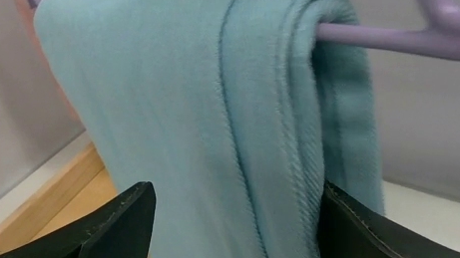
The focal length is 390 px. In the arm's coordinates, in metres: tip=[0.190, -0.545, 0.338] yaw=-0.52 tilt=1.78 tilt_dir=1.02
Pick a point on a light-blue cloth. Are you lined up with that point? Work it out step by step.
Light-blue cloth: at (206, 93)
Where the gripper would land if lowered straight down: (232, 191)
Gap right in the image: about 0.000 m
Gap up in the image: about -0.001 m
Image right, in the arm's axes = (cos(yaw), sin(yaw)) = (cos(-0.52), sin(-0.52)) = (0.868, -0.497)
Image up, in the arm's axes = (-sin(yaw), cos(yaw)) = (0.497, 0.868)
Move = gap right * image right + gap up * image up = 0.000 * (0.868, -0.497) + (-0.001) * (0.497, 0.868) = (0.000, -0.001) m
Goal = tip + move = (0.190, -0.545) + (0.000, -0.001) = (0.190, -0.546) m
Length of the move = sqrt(0.000^2 + (-0.001)^2) = 0.001 m
Lined up (within 0.02 m)? 0.001 < 0.02, so yes
